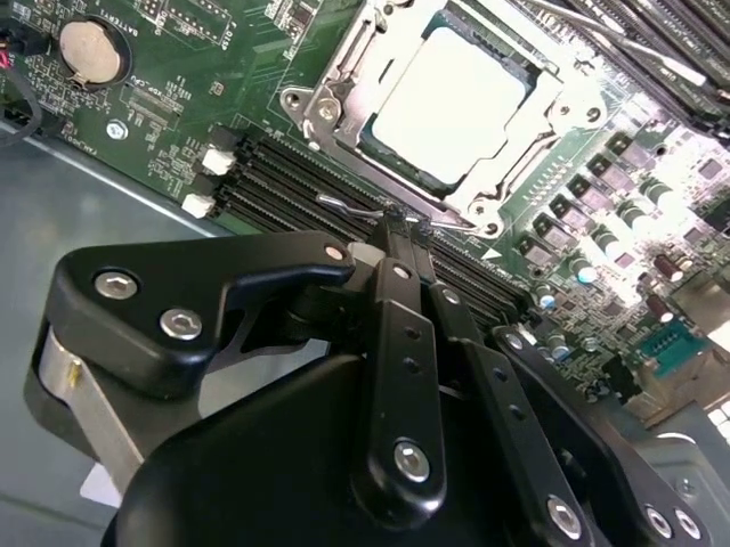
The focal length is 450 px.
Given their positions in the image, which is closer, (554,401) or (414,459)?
(414,459)

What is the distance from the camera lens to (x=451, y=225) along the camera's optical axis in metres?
0.19

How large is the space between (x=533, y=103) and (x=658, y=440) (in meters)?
0.15

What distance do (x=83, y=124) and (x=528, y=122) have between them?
16.6 cm

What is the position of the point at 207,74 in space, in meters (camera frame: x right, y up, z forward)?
(-0.056, 0.070, 0.161)

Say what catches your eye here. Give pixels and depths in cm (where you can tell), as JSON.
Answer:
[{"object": "thin wire lever", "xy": [348, 207]}, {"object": "coin battery", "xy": [89, 48], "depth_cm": 15.2}, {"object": "motherboard", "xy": [171, 113], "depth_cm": 16.8}, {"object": "cpu cover", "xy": [343, 81], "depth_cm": 15.6}]

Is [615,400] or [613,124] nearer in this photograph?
[613,124]

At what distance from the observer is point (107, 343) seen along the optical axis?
0.07 meters

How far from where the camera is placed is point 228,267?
0.09 meters

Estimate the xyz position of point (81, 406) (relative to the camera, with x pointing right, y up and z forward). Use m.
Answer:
(-0.045, -0.022, 0.072)

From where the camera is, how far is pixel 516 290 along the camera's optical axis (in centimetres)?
20.2

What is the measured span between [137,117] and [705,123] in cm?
20.6

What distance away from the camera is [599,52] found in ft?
0.50

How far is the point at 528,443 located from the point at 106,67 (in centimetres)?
17.2

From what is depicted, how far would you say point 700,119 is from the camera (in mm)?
158

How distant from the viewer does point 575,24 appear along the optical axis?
0.15 meters

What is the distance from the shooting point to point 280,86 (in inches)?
6.37

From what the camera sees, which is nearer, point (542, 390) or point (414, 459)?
point (414, 459)
